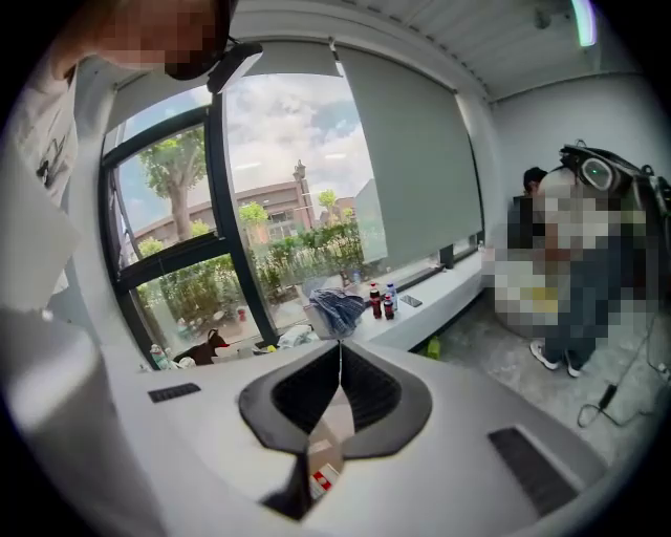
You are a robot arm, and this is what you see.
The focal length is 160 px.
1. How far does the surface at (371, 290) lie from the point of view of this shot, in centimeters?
Roughly 94.3 centimeters
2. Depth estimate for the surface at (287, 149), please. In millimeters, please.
Roughly 743 millimeters
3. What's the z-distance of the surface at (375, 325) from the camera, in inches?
Roughly 35.9 inches
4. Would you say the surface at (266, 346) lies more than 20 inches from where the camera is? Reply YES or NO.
YES
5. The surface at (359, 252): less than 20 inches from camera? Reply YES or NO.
NO
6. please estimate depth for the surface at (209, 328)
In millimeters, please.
Roughly 926 millimeters
